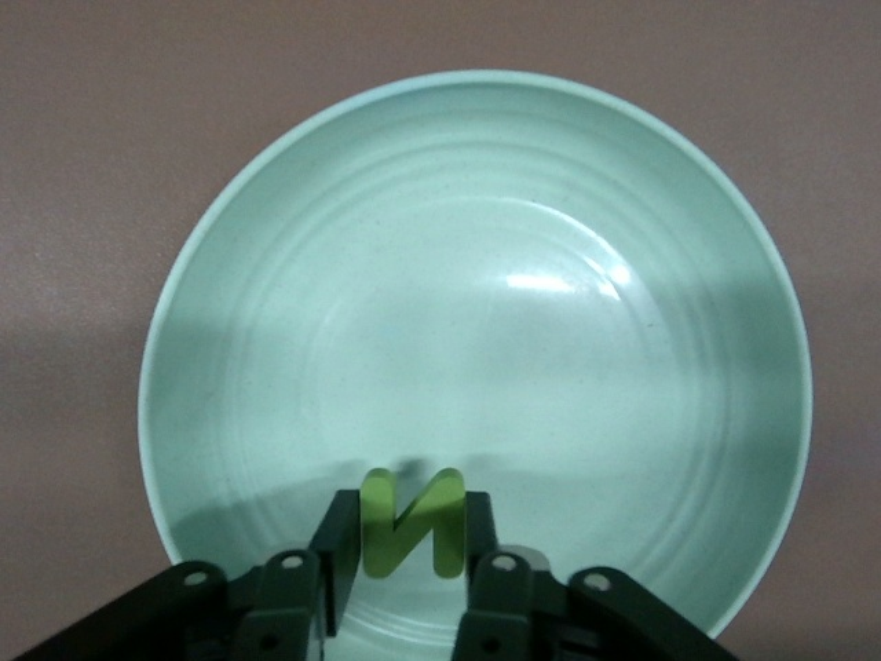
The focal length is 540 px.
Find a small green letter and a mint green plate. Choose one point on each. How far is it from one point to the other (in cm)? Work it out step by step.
Small green letter: at (435, 510), depth ≈ 14.9 cm
Mint green plate: at (487, 274), depth ≈ 17.0 cm
Difference in the image plane ≈ 7.0 cm
Depth difference = 17.0 − 14.9 = 2.1 cm
Total distance = √(difference in the image plane² + depth difference²) = √(7.0² + 2.1²) = 7.3 cm
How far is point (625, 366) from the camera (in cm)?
17.5
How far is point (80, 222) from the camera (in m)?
0.16
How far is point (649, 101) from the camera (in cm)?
17.6
